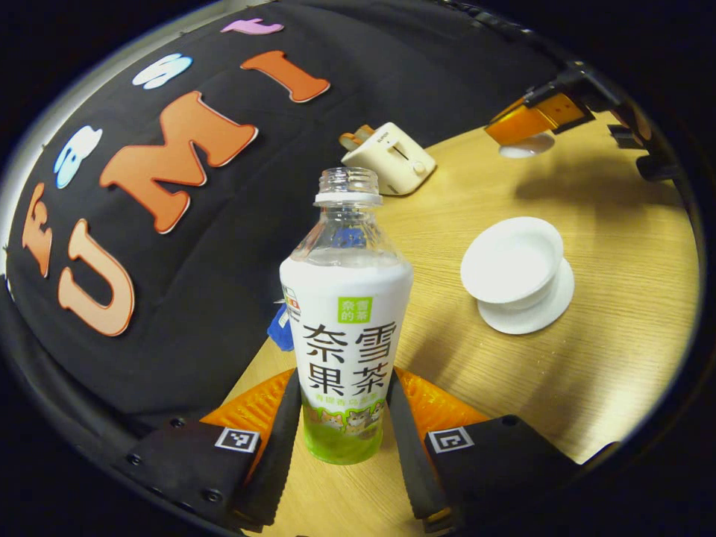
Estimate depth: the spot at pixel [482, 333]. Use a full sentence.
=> Measured from the camera, the spot at pixel [482, 333] is 15 centimeters away.
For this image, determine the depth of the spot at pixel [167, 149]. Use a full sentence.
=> From the lens, the spot at pixel [167, 149] is about 27 centimeters away.
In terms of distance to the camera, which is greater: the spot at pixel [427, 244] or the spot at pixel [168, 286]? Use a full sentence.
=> Between the spot at pixel [427, 244] and the spot at pixel [168, 286], the object deeper in the scene is the spot at pixel [168, 286].
